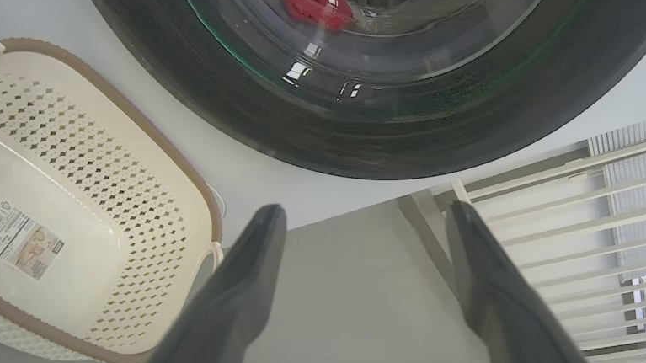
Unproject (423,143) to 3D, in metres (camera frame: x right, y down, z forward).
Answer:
(0.100, -0.037, 0.400)

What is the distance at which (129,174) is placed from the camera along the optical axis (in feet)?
1.706

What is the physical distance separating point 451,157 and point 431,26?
0.135 metres

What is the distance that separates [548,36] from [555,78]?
0.122ft

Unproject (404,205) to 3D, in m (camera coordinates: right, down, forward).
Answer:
(0.331, 0.099, 1.635)

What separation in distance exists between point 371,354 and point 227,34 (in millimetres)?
933

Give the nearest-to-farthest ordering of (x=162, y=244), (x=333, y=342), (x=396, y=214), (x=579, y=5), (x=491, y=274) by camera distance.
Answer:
1. (x=491, y=274)
2. (x=579, y=5)
3. (x=162, y=244)
4. (x=333, y=342)
5. (x=396, y=214)

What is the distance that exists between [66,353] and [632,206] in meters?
2.003

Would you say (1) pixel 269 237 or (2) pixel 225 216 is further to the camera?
(2) pixel 225 216

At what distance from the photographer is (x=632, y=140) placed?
1436 millimetres

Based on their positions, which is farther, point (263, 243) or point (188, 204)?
point (188, 204)

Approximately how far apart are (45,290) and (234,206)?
0.226 m

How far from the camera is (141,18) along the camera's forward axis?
14.18 inches

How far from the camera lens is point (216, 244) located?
1.652 feet

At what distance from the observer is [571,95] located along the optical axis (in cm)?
33.9

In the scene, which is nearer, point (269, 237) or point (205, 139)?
point (269, 237)

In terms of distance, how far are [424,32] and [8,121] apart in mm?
458

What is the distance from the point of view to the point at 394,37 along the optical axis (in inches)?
16.68

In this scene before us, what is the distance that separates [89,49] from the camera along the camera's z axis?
433 millimetres

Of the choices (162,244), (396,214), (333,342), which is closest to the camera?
(162,244)

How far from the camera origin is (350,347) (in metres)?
1.001

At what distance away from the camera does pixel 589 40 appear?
31.4 centimetres

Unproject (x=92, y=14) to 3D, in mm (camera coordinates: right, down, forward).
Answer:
(-220, -159, 406)
